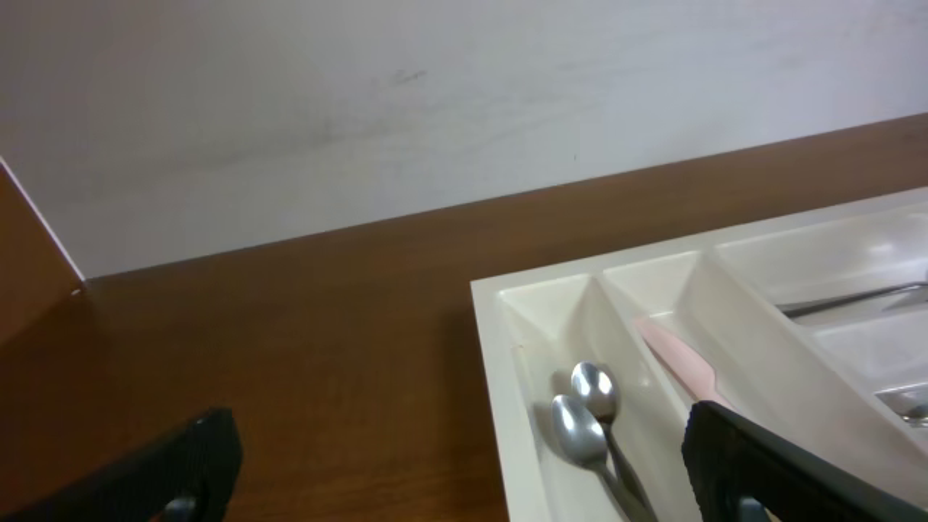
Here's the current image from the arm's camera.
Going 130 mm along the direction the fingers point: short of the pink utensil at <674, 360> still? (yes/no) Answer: yes
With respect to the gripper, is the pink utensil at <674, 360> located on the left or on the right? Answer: right
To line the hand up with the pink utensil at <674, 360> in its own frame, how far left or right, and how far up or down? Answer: 141 mm right, 127 mm down
